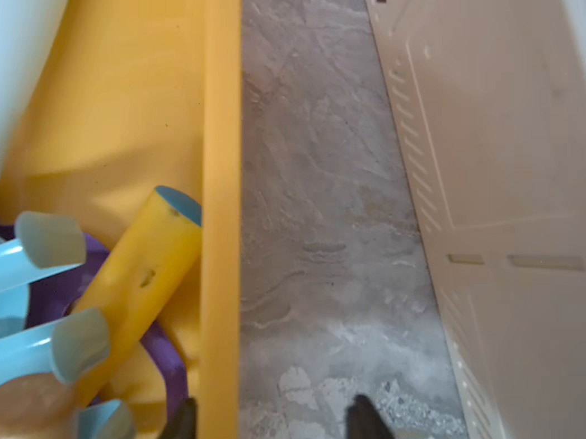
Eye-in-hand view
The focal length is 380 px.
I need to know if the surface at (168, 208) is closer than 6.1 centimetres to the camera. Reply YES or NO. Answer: NO
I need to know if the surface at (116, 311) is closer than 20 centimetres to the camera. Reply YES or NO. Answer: YES
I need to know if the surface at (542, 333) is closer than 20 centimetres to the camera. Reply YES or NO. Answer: YES
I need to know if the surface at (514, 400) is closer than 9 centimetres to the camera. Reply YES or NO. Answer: NO
